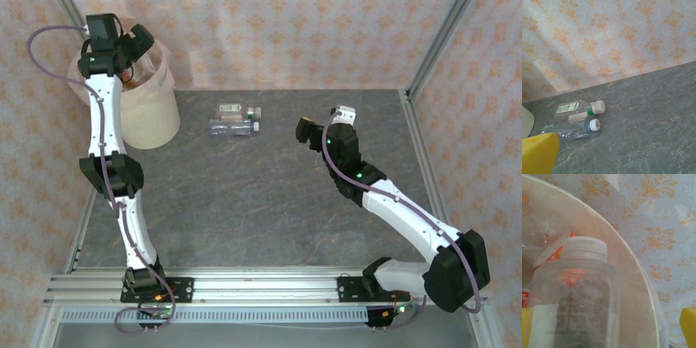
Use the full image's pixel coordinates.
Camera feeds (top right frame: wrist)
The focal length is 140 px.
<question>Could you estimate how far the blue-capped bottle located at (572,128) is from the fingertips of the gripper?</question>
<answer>The gap is 35.7 cm.</answer>
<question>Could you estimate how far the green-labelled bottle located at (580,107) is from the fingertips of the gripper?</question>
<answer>The gap is 38.3 cm.</answer>
